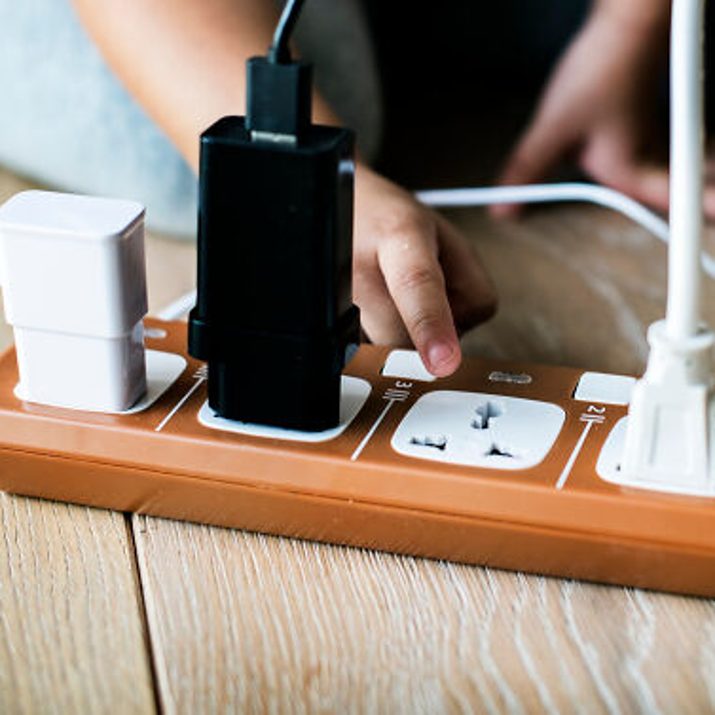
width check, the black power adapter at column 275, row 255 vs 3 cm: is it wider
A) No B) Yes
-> B) Yes
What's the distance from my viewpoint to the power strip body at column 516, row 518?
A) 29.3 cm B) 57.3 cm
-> B) 57.3 cm
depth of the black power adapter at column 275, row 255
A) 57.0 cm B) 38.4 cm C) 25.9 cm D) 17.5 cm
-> A) 57.0 cm
